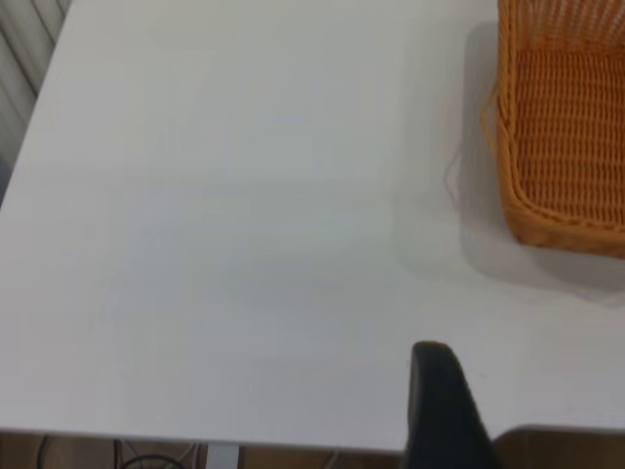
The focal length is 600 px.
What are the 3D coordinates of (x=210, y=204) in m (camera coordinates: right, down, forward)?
(-0.098, -0.033, 0.538)

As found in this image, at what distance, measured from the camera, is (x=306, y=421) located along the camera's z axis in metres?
0.453

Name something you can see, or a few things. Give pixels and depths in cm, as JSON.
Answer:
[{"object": "brown basket", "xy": [566, 127], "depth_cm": 58.2}]

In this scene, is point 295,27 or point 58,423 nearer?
point 58,423

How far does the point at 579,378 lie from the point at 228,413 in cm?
27.5

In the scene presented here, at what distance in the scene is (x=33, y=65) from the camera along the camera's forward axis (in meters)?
0.664

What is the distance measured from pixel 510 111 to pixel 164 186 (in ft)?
1.005

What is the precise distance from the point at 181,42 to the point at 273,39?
96 millimetres

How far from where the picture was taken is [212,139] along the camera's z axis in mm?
570

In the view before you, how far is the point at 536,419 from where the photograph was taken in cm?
45.8

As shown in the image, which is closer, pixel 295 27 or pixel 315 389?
pixel 315 389

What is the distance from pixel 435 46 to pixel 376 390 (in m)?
0.372

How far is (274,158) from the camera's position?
56.3 cm

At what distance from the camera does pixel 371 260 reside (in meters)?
0.519

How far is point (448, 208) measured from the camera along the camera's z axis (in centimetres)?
54.6

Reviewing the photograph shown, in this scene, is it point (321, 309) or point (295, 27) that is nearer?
point (321, 309)

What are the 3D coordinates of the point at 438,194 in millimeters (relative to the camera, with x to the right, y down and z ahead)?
(111, -43, 552)

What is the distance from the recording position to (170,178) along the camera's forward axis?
1.801 feet
